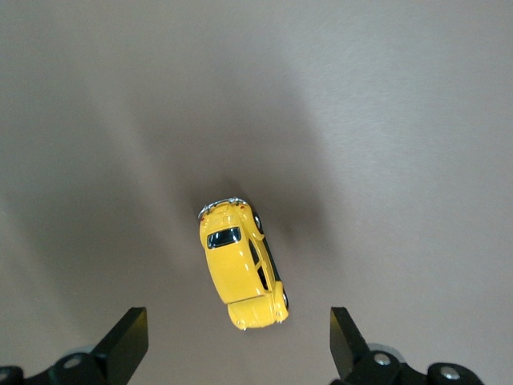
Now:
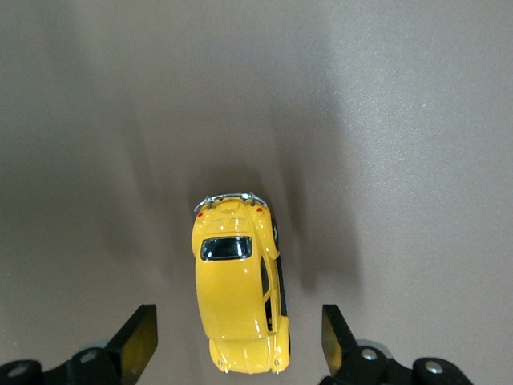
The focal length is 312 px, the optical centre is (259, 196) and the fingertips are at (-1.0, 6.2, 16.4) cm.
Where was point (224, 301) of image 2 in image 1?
[230, 274]
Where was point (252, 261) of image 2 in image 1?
[242, 243]
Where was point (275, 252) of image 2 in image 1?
[260, 235]
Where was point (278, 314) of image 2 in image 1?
[272, 278]
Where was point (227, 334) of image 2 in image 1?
[237, 298]
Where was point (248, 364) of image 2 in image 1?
[258, 320]
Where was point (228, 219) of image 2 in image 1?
[222, 218]
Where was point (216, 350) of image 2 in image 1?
[233, 312]
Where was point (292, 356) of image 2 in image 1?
[290, 309]
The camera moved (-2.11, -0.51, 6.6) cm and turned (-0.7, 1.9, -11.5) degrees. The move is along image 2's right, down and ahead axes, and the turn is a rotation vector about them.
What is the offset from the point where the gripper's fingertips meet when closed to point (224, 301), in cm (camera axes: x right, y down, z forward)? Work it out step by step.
Same point in image 1: (230, 274)
Lens distortion: small
With the camera's turn undone = (230, 274) rotated by (0.7, -1.9, 11.5) degrees = (205, 262)
Disparity in y = 262 - 301 = -39 px
Pixels from centre = 262 - 196 = 66 px
Depth = (focal length * move down - pixels from centre * move ahead) / disparity = (312 * (-0.51) - 66 * 6.6) / (-39) = (-159.12 - 435.6) / (-39) = -594.72 / (-39) = 15.2 cm
Right of the camera = (x - centre x) * depth / focal length = (224 - 259) * 15.2 / 312 = -1.7 cm
Down from the camera = (y - centre y) * depth / focal length = (301 - 196) * 15.2 / 312 = 5.1 cm
From the fingertips = (right, down, depth) - fingertips = (-1.7, 5.1, 15.2) - (-1.0, 6.2, 16.4) = (-0.7, -1.1, -1.2) cm
Would closing now pinch that exact spot? maybe
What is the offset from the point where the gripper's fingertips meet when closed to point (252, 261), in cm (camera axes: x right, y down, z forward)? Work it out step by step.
Same point in image 1: (242, 243)
Lens distortion: small
With the camera's turn undone = (242, 243) rotated by (0.7, -1.9, 11.5) degrees = (223, 234)
Disparity in x = 223 - 252 = -29 px
Pixels from centre = 223 - 259 = -36 px
Depth = (focal length * move right - pixels from centre * move ahead) / disparity = (312 * (-2.11) - (-36) * 6.6) / (-29) = (-658.32 - (-237.6)) / (-29) = -420.72 / (-29) = 14.5 cm
Right of the camera = (x - centre x) * depth / focal length = (252 - 259) * 14.5 / 312 = -0.3 cm
Down from the camera = (y - centre y) * depth / focal length = (261 - 196) * 14.5 / 312 = 3.0 cm
From the fingertips = (right, down, depth) - fingertips = (-0.3, 3.0, 14.5) - (-1.0, 6.2, 16.4) = (0.7, -3.2, -1.9) cm
Would closing now pinch that exact spot? no
